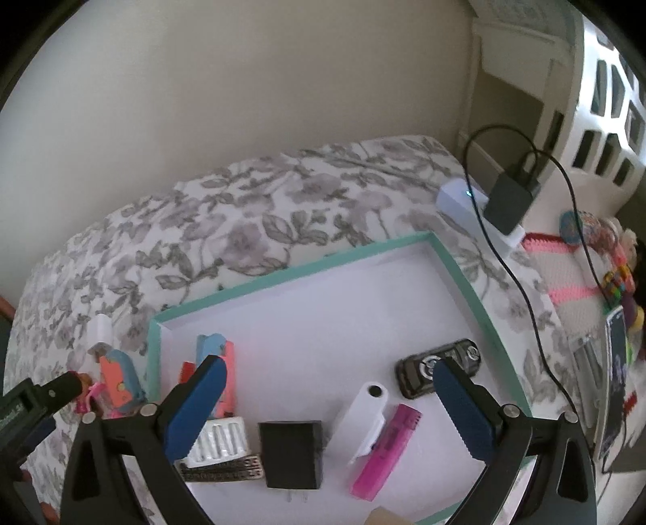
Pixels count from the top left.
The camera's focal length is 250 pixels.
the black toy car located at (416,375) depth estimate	162 millimeters.
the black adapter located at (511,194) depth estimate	182 millimeters.
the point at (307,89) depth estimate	328 millimeters.
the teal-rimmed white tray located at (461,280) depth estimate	198 millimeters.
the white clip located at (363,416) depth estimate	131 millimeters.
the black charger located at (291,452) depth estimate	135 millimeters.
